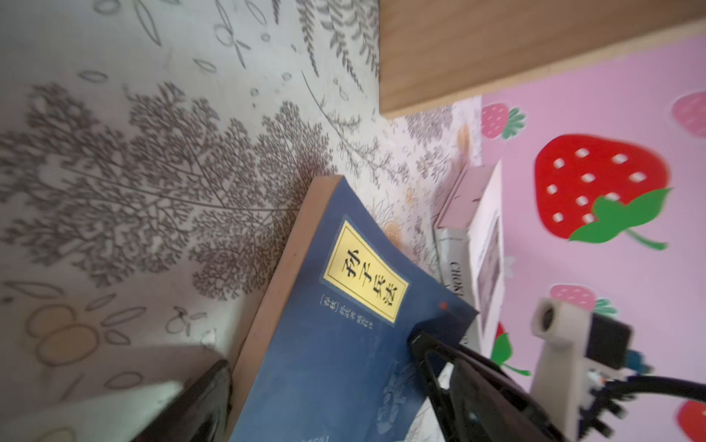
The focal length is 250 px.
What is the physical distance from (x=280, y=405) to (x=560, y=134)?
594 mm

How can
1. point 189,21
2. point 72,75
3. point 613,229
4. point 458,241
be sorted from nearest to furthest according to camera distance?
point 72,75 → point 189,21 → point 458,241 → point 613,229

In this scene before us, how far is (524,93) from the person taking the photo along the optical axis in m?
0.475

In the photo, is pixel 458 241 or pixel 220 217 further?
pixel 458 241

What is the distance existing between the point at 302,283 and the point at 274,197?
3.9cm

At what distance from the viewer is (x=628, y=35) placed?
0.105 m

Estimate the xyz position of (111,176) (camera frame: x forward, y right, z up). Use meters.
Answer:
(0.071, -0.067, 0.015)

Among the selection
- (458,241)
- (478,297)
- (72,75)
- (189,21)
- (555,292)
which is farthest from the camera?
(555,292)

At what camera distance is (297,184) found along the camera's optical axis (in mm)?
125

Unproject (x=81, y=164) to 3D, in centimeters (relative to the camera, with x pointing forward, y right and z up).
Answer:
(6.7, -7.0, 1.7)

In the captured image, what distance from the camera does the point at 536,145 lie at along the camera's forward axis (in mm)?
471

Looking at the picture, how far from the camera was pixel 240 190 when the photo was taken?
0.333 feet

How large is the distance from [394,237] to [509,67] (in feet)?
0.406

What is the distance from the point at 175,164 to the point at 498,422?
0.396ft

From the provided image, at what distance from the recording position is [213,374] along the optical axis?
84mm

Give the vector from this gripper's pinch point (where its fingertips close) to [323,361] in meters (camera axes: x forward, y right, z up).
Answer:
(0.031, -0.009, -0.010)

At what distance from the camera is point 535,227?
49.0cm

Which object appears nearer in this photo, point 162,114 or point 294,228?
point 162,114

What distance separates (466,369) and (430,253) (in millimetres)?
201

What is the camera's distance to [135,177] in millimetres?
76

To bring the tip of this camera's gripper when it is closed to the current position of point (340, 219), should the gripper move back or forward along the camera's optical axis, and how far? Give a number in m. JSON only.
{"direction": "forward", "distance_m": 0.029}

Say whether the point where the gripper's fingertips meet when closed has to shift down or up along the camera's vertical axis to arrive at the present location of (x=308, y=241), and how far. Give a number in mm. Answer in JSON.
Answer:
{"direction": "up", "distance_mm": 47}

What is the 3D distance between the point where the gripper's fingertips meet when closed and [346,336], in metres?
0.044

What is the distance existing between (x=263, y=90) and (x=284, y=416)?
0.134 meters

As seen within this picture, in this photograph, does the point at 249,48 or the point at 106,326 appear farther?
the point at 249,48

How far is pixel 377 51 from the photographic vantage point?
17.7cm

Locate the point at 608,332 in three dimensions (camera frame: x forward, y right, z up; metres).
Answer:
(0.172, 0.186, -0.065)
